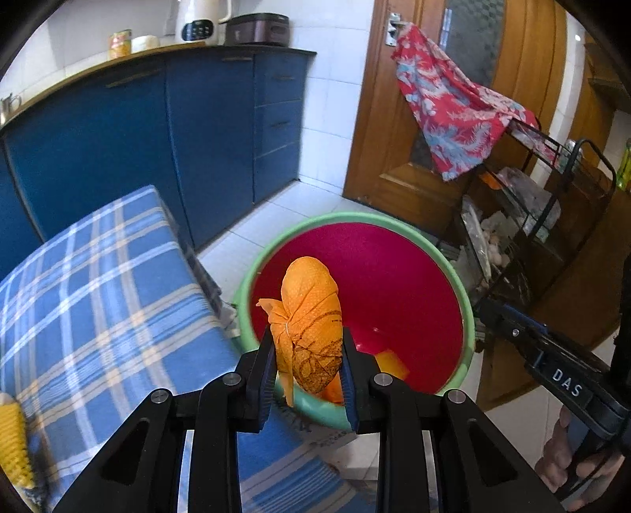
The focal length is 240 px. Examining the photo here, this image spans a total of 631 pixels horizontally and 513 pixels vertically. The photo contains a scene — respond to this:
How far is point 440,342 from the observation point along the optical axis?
0.259 metres

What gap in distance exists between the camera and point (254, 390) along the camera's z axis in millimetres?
72

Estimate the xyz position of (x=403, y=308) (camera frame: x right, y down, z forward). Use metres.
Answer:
(0.138, 0.059, 0.342)

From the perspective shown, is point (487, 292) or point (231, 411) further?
point (487, 292)

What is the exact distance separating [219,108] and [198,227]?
1.510ft

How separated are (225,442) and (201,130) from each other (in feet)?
2.791

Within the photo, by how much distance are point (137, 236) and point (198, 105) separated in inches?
24.08

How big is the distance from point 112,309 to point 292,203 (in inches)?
45.35

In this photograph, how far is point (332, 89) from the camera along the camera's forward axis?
0.950 m

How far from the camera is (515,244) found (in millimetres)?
682

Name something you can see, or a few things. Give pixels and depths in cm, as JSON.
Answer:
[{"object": "basin", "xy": [469, 315], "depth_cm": 21.6}]

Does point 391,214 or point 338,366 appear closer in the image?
point 338,366

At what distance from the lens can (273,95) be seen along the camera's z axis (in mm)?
842

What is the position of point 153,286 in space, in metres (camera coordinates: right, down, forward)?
(-0.140, 0.015, 0.185)

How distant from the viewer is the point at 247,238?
3.421 feet

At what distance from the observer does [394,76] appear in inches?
29.54

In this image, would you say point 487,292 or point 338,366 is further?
point 487,292

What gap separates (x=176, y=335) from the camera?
0.160 metres
